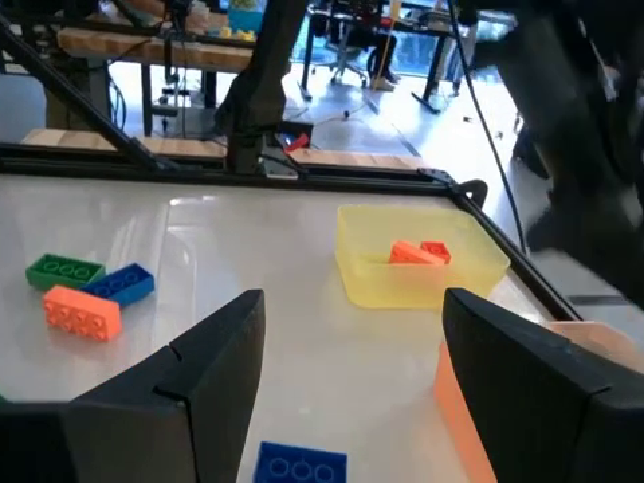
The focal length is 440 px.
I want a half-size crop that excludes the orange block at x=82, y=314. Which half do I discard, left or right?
Left.
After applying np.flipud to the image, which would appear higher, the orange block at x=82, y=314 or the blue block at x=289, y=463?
The blue block.
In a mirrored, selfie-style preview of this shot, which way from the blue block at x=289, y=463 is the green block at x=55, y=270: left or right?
Right.
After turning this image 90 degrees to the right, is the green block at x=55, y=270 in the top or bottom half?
Top.
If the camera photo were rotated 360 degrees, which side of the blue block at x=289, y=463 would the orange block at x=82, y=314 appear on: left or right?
Left.
